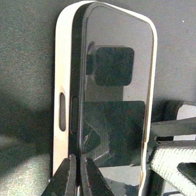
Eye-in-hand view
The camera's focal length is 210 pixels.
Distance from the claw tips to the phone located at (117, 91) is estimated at 1.8 in.
